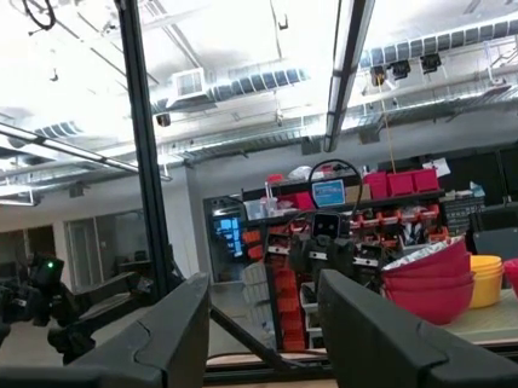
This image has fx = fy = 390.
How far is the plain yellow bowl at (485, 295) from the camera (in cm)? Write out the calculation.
Actual size ≈ 4.5 cm
Edge pixels: (484, 306), (488, 276)
Apparent size = √((488 − 484)² + (306 − 276)²) = 30 px
Depth = focal length × actual size ÷ apparent size = 390 × 4.5 ÷ 30 = 58.5 cm
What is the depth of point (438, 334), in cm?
6.8
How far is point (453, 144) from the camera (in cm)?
419.4
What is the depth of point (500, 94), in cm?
403.0
